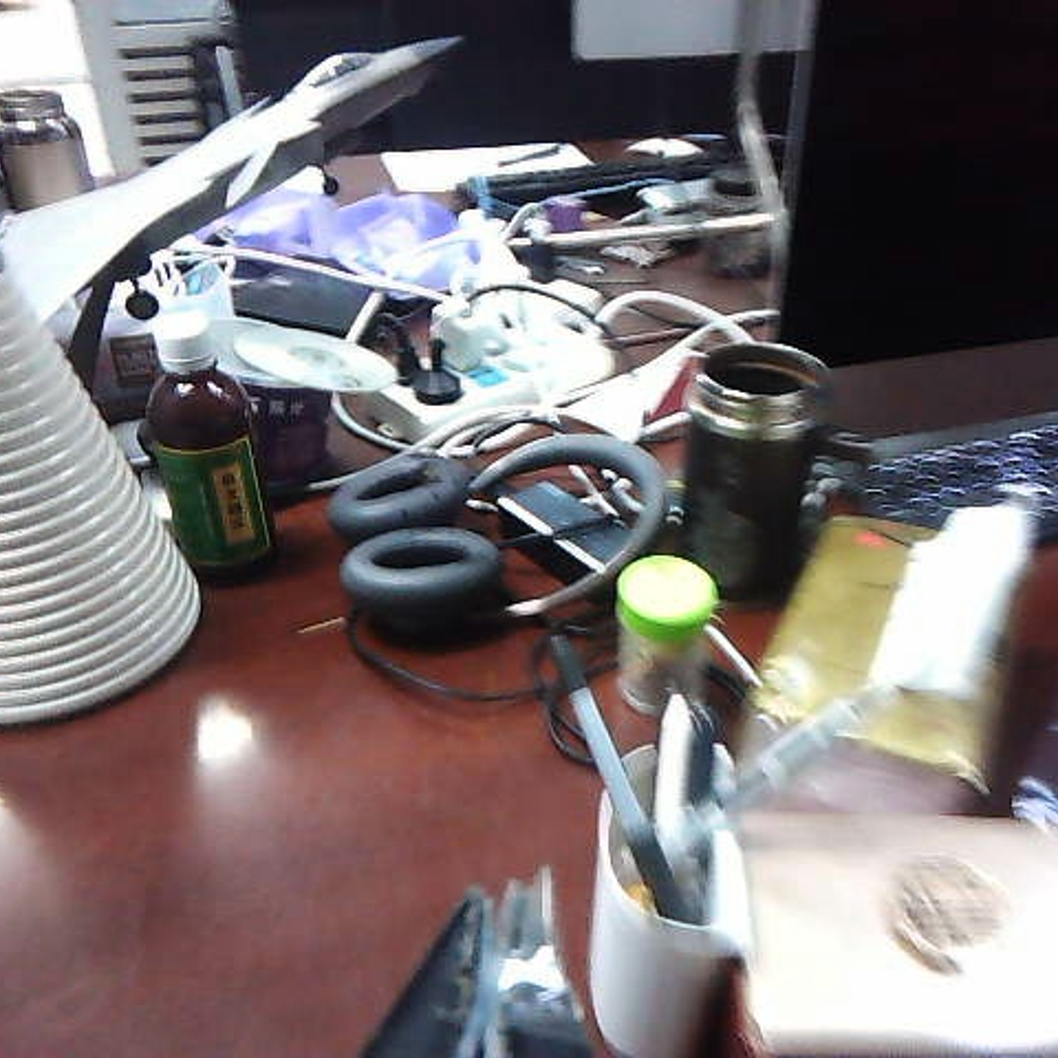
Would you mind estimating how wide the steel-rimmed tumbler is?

Approximately 7.5 cm.

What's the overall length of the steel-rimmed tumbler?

Approximately 16.2 cm.

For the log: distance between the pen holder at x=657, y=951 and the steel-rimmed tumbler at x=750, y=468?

Approximately 29.7 cm.

